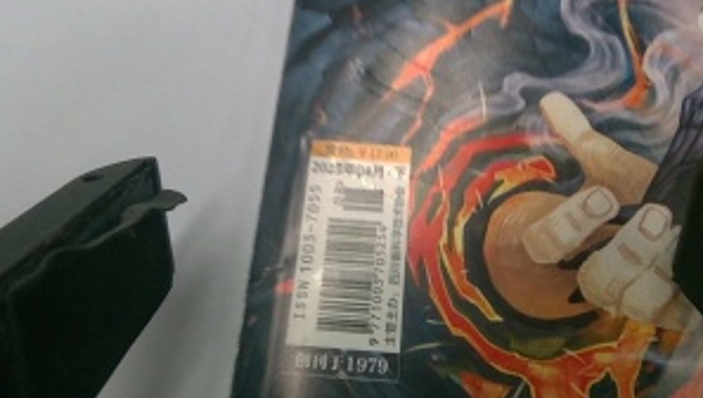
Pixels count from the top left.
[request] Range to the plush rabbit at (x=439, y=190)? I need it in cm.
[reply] Not in this picture
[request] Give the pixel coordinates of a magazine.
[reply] (x=552, y=183)
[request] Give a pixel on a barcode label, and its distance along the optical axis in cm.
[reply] (x=353, y=252), 9.5 centimeters
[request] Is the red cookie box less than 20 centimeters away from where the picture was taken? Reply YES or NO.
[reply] Red cookie box not visible
